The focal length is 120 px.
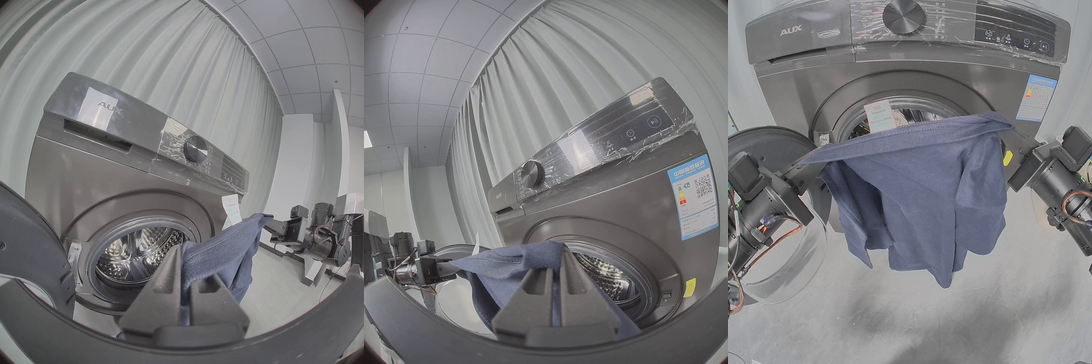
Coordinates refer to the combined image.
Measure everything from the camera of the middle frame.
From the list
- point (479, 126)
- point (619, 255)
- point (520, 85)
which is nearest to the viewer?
point (619, 255)

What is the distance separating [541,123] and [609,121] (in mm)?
898

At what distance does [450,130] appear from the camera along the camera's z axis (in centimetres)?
244.7

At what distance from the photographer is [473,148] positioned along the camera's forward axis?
148.5cm

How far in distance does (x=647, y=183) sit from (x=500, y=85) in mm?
1697

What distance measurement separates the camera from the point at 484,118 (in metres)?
1.522

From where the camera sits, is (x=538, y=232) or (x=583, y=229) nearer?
(x=583, y=229)

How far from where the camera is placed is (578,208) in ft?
0.722

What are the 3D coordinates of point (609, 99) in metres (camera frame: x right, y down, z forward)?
(0.375, -0.497, 0.594)

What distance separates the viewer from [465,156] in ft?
5.678

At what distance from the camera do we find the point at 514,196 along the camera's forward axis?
331 millimetres

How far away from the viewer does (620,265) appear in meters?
0.183

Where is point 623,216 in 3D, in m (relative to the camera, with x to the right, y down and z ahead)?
(0.124, 0.055, 0.171)

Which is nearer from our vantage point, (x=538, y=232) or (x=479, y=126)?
(x=538, y=232)

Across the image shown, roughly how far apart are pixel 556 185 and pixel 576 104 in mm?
734

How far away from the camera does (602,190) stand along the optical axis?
0.186 meters

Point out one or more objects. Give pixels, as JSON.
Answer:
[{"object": "cloth", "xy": [516, 265]}]

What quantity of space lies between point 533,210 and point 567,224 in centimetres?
9.1
